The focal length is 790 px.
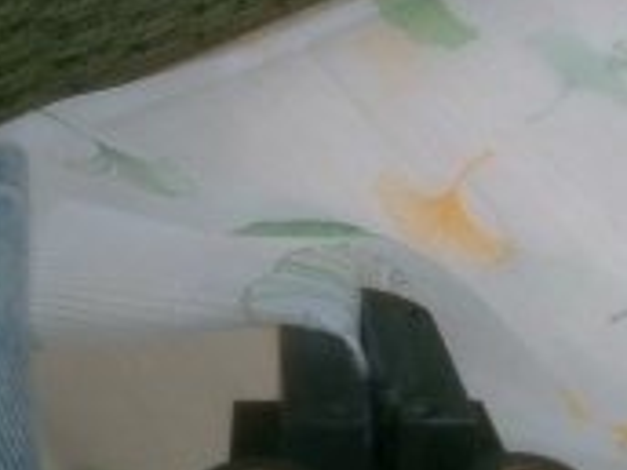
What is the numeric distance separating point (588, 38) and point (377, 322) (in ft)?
1.016

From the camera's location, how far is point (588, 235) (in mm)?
310

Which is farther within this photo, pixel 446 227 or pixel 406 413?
pixel 446 227

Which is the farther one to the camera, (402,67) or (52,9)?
(402,67)

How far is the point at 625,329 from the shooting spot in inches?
11.34

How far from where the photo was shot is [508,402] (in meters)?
0.251

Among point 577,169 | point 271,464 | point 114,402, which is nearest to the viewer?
point 271,464

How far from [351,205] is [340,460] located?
223 mm

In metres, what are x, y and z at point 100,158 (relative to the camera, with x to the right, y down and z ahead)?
(-0.079, -0.028, 0.292)

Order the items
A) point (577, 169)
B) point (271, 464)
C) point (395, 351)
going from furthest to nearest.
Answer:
1. point (577, 169)
2. point (395, 351)
3. point (271, 464)

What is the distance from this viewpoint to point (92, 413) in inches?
9.42

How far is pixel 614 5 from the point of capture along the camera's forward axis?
391 mm

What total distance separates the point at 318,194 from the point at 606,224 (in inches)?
4.46

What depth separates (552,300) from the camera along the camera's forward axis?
11.42 inches

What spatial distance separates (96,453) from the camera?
0.762 feet

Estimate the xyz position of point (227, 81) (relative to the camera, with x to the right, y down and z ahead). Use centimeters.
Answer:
(-3.5, -6.1, 32.6)

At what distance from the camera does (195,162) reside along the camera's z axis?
0.301m

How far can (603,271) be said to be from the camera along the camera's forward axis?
11.87 inches

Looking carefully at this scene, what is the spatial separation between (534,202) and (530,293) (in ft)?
0.139

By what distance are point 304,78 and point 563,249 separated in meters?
0.124

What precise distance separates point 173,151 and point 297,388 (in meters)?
0.226

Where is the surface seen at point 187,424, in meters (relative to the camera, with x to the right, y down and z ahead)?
(-0.040, 0.060, 0.243)

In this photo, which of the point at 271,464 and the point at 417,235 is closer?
the point at 271,464
